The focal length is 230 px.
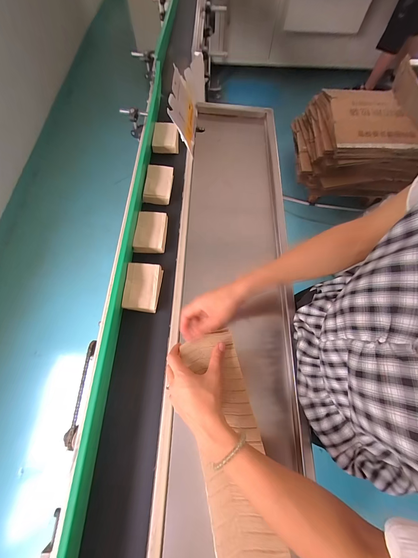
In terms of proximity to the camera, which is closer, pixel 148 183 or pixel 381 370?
pixel 381 370

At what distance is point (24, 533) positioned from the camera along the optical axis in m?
1.116

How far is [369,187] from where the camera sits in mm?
1572

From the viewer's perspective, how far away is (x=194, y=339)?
1.392ft

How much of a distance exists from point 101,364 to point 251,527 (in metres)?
0.359

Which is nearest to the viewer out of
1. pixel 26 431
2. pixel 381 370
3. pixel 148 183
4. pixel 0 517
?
pixel 381 370

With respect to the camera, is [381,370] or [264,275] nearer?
[381,370]

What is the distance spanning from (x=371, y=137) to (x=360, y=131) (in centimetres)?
7.9

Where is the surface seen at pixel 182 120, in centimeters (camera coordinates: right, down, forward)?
(-7.5, -45.0, 66.8)

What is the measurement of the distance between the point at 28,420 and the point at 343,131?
2.512m

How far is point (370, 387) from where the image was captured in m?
0.225

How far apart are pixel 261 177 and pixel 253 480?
1026 mm

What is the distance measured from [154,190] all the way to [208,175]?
361mm

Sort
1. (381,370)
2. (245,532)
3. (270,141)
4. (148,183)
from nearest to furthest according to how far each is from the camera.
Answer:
(381,370), (245,532), (148,183), (270,141)

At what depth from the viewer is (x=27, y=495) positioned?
1.212 meters

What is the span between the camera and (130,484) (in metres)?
0.497

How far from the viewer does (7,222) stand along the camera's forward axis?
157.5cm

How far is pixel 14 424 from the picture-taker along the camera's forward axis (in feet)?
4.297

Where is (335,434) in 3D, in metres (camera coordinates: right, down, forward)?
(0.189, 0.233, 0.351)

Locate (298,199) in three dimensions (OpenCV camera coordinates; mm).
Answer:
(672, -598, 1756)

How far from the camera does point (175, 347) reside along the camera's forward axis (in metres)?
0.420

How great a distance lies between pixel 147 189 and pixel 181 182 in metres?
0.125

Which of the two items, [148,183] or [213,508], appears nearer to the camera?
[213,508]
